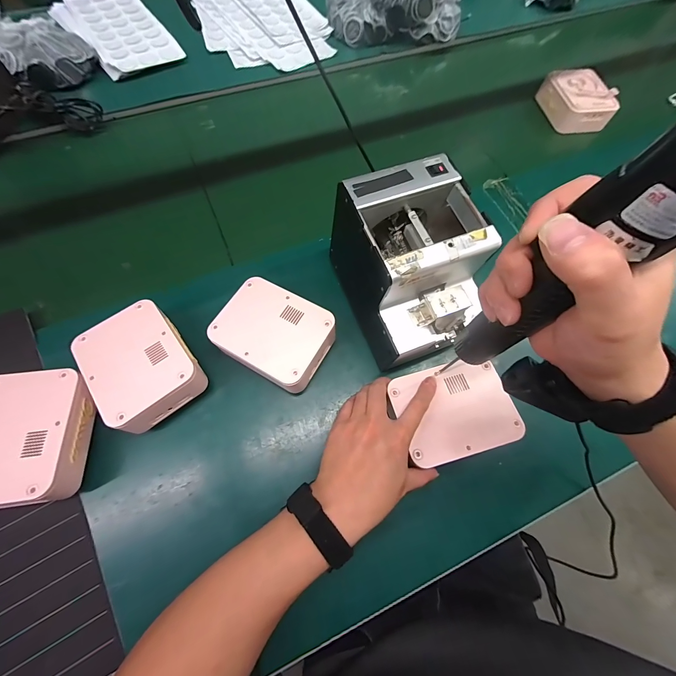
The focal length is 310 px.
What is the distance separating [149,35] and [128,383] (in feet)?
2.463

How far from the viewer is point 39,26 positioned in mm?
536

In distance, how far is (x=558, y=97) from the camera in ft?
1.954

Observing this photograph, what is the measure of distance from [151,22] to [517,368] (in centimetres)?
95.5

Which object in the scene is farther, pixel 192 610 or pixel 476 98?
pixel 476 98

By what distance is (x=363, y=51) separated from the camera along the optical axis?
2.171ft

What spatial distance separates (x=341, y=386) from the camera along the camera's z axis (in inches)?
15.54

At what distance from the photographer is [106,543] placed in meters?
0.311

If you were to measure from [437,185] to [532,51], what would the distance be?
0.945 meters

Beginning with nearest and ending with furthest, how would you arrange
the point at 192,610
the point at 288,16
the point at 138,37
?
1. the point at 192,610
2. the point at 138,37
3. the point at 288,16

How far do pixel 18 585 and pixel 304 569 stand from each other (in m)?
0.355

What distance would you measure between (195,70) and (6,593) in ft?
2.805

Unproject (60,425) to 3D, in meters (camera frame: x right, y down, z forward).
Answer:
(-0.276, 0.087, 0.299)

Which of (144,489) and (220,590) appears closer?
(220,590)

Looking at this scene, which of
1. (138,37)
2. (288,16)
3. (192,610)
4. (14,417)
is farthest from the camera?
(288,16)

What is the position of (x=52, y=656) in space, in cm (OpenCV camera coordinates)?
(-30.5, 33.8, 32.2)

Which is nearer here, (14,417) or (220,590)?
(220,590)

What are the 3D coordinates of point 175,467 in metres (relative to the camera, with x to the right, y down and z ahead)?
(-0.187, 0.147, 0.349)

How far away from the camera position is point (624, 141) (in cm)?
112.0

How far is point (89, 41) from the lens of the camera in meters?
0.595

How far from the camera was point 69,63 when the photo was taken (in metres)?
0.544

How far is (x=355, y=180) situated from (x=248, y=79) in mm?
506

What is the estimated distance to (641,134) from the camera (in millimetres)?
1074
